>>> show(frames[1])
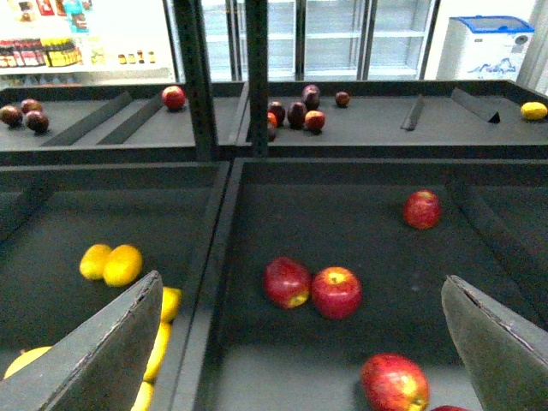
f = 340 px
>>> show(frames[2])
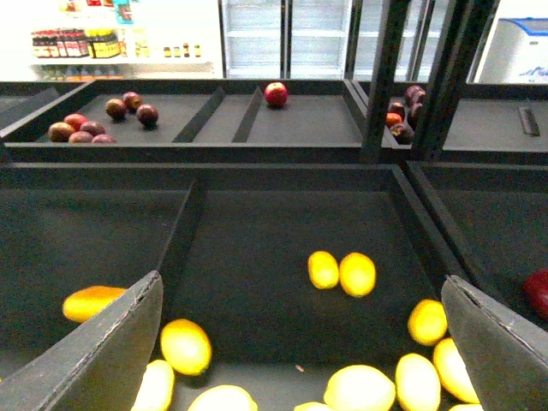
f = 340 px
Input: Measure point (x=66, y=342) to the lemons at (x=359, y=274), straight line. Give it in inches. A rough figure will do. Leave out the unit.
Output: 23
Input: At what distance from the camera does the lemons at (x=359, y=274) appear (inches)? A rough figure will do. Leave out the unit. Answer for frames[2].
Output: 24
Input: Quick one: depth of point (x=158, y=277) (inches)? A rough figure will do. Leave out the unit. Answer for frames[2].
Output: 4
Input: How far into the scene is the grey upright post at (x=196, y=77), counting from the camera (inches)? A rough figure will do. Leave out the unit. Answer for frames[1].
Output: 31
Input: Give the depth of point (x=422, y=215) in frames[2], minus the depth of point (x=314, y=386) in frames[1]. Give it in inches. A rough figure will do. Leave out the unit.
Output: 10
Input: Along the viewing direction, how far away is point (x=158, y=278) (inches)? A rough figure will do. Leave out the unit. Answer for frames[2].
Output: 4
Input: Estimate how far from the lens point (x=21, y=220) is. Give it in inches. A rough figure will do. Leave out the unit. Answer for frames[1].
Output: 33
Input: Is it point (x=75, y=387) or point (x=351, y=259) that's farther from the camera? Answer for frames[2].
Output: point (x=351, y=259)
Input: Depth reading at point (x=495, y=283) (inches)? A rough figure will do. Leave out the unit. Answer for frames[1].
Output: 25
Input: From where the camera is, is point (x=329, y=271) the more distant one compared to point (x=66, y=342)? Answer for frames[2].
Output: yes
